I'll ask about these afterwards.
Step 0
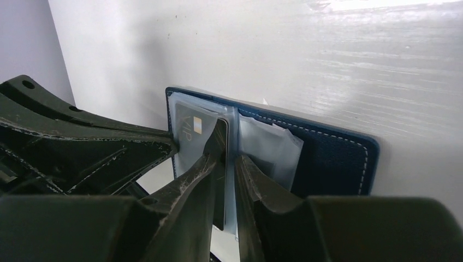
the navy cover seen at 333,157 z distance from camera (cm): 10.6
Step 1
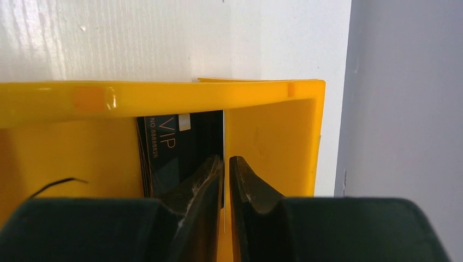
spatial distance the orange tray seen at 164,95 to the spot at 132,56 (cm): 8.0
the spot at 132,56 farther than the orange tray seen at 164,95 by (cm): 6.3
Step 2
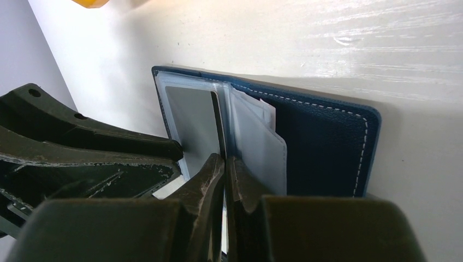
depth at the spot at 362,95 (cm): 8.9
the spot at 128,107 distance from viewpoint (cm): 28.0
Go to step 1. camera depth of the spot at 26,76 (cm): 10.9
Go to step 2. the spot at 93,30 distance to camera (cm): 26.0
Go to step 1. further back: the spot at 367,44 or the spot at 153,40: spot at 367,44
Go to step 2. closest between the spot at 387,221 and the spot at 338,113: spot at 387,221
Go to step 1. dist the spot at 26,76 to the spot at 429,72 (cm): 39.6
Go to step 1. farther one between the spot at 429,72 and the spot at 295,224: spot at 429,72
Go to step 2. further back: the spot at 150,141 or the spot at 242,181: spot at 150,141
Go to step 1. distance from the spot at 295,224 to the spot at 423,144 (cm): 37.5
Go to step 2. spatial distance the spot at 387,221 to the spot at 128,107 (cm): 28.9
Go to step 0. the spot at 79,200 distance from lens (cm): 3.4
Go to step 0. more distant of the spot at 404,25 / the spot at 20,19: spot at 20,19
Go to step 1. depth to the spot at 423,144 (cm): 31.1
